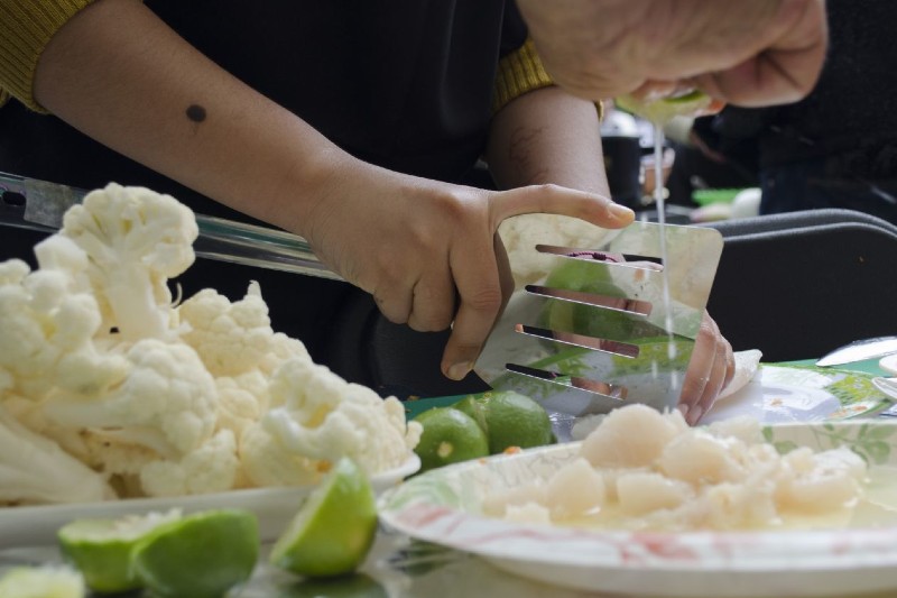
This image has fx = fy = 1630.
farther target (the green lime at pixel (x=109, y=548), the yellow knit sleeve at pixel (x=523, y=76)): the yellow knit sleeve
